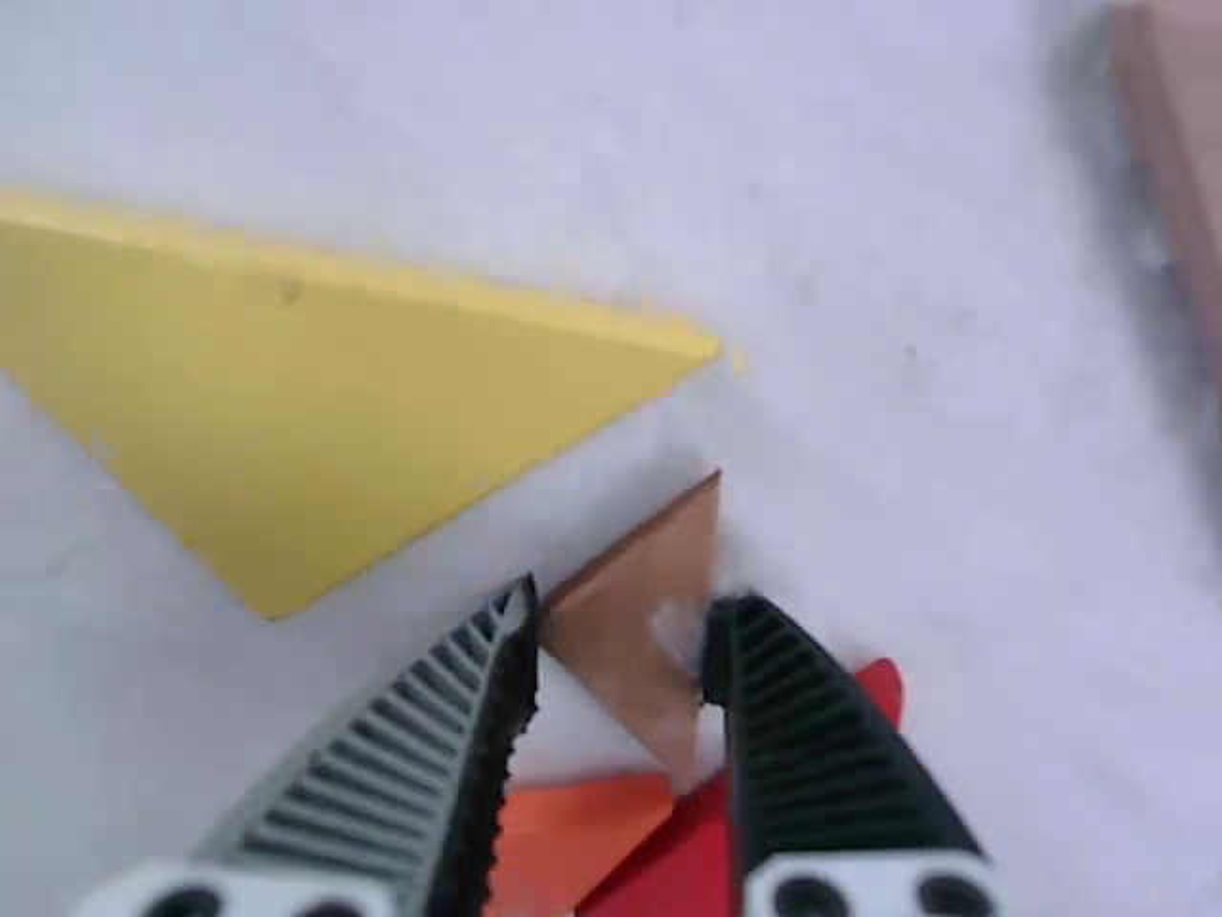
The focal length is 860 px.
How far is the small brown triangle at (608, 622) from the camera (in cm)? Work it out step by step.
Physical span ~ 2.2 cm
Opposite edges: (547, 617), (701, 630)
Span in the image = sqrt((701 - 547)**2 + (630 - 617)**2) = 155 px
Distance from the camera = focal length * physical span / span in the image = 860 * 2.2 / 155 = 12.2 cm
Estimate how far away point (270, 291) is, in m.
0.10
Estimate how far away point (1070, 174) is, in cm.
9.7
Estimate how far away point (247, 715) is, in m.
0.13
